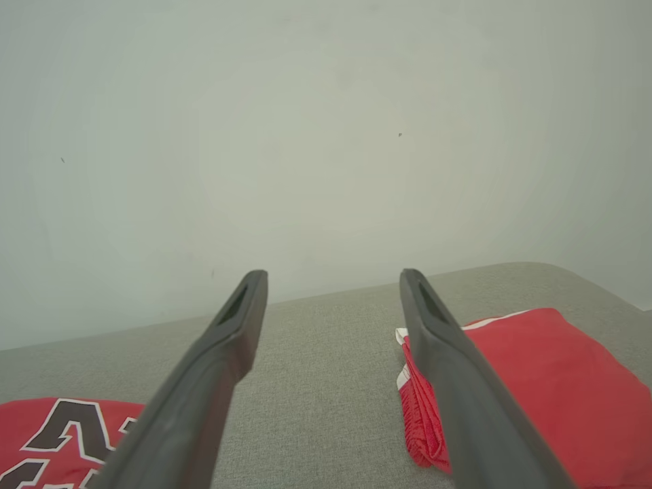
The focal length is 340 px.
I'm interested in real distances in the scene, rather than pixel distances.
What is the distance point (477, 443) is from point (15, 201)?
751 millimetres

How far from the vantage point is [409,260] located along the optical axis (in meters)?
0.638

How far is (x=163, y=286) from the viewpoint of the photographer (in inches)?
24.76

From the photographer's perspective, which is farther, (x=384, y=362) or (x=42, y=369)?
(x=42, y=369)

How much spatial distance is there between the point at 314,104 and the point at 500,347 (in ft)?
1.481

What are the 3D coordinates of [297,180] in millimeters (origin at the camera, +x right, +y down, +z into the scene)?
(-48, -110, 581)

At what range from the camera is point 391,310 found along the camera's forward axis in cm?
39.9

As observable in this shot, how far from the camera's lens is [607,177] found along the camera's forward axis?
61.4 centimetres

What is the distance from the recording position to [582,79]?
1.821 ft

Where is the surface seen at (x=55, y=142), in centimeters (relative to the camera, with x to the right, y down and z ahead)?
(-42.9, -16.1, 53.6)

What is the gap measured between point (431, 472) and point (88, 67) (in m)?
0.661

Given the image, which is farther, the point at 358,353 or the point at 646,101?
the point at 646,101

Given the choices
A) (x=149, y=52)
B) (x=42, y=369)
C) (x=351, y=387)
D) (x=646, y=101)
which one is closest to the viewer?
(x=351, y=387)

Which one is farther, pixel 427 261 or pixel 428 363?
pixel 427 261

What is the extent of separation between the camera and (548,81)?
0.552 meters

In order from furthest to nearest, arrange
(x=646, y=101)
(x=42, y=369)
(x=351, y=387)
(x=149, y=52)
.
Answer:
(x=646, y=101) > (x=149, y=52) > (x=42, y=369) > (x=351, y=387)

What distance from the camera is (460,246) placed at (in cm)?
63.7

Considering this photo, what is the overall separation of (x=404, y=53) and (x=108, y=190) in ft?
1.757

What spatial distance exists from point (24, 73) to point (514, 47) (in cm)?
77.3

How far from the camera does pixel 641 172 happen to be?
61.5 centimetres

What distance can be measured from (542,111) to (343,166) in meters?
0.369

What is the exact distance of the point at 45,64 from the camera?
19.55 inches

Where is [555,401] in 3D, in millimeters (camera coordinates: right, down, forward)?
(149, 102, 206)
